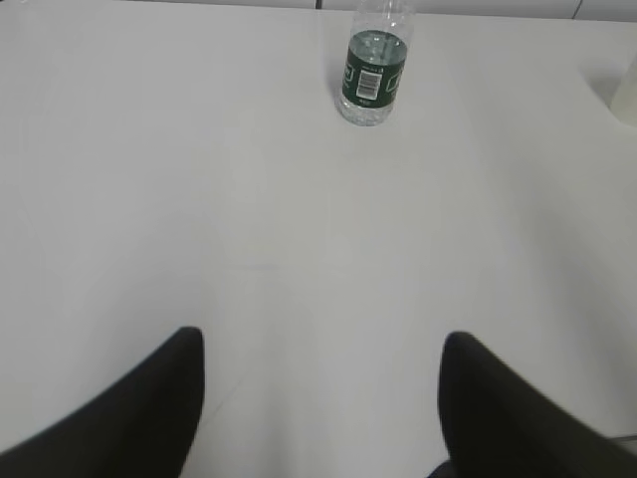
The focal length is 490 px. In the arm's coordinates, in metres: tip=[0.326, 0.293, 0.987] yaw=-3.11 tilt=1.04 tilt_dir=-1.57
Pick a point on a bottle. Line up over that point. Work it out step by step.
Bottle: at (383, 25)
Spot straight below the gripper: below the image
Error right in the image ≈ 0.062 m
Error up in the image ≈ 0.373 m
Image right, in the arm's axes = (cos(yaw), sin(yaw)) = (cos(-3.11), sin(-3.11)) = (-1.000, -0.032)
Image up, in the arm's axes = (-sin(yaw), cos(yaw)) = (0.032, -1.000)
Move = error right · image right + error up · image up = 0.062 · (-1.000, -0.032) + 0.373 · (0.032, -1.000) = (-0.050, -0.375) m
New position = tip + move = (0.326, 0.293) + (-0.050, -0.375) = (0.276, -0.082) m
Distance to move = √((-0.050)² + (-0.375)²) = 0.378 m
Lined up before moving (within 0.02 m)? 0.378 ≥ 0.02, so no
